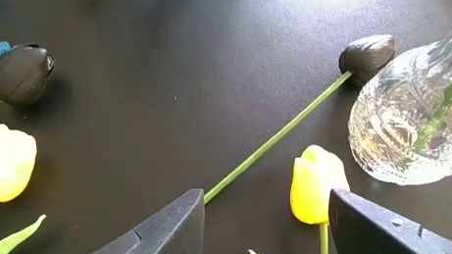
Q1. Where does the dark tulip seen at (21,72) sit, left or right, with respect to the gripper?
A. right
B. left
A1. B

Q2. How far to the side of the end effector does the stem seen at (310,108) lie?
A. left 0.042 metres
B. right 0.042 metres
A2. B

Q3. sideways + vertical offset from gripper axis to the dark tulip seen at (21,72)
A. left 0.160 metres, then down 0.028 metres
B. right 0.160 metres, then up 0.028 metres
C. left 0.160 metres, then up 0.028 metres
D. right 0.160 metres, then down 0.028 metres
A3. C

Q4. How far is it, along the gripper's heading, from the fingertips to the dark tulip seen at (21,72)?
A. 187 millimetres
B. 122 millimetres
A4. B

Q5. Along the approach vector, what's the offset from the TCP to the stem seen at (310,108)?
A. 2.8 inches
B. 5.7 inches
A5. B

